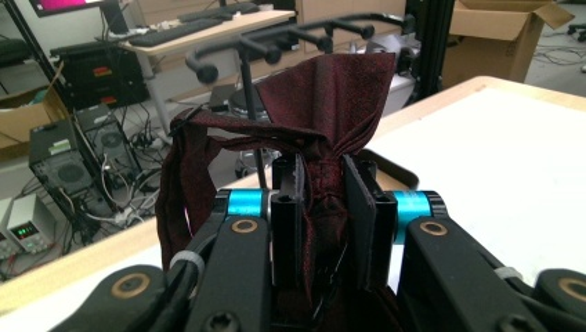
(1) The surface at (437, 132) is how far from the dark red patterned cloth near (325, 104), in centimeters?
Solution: Approximately 39.3 centimeters.
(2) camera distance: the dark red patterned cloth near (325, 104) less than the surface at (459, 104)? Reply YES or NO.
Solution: YES.
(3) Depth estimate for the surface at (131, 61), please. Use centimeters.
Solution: Approximately 219.9 centimeters.
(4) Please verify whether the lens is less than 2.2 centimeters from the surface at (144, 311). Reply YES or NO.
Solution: NO.
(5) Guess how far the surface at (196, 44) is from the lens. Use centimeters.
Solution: I'd say 122.0 centimeters.
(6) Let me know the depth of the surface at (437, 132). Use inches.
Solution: 18.0 inches.
